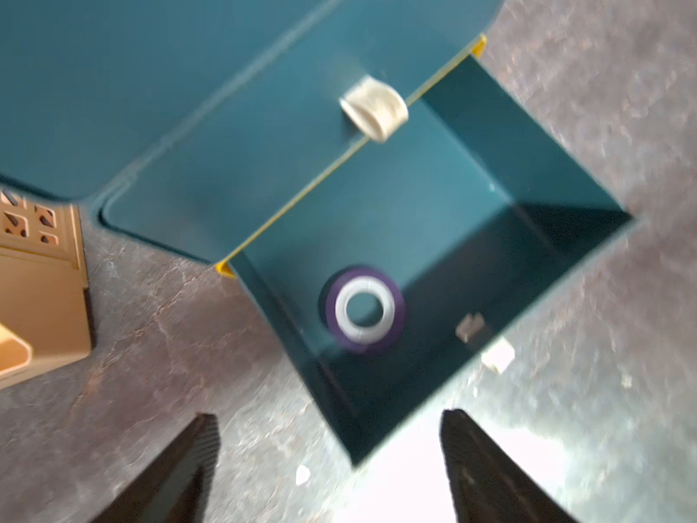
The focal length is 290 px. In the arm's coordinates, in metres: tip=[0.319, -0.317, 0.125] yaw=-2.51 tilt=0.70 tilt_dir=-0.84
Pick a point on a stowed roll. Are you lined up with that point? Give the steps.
Stowed roll: at (364, 310)
Where the gripper would land, going straight down: (343, 376)
Gap right in the image ≈ 0.015 m
Gap up in the image ≈ 0.041 m
Image right, in the arm's axes = (cos(yaw), sin(yaw)) = (cos(-2.51), sin(-2.51)) = (-0.807, -0.590)
Image up, in the arm's axes = (-sin(yaw), cos(yaw)) = (0.590, -0.807)
Move = gap right * image right + gap up * image up = 0.015 * (-0.807, -0.590) + 0.041 * (0.590, -0.807) = (0.012, -0.042) m
Goal = tip + move = (0.319, -0.317) + (0.012, -0.042) = (0.331, -0.359) m
Length of the move = sqrt(0.012^2 + (-0.042)^2) = 0.044 m
Lined up (within 0.02 m)? 0.044 >= 0.02, so no
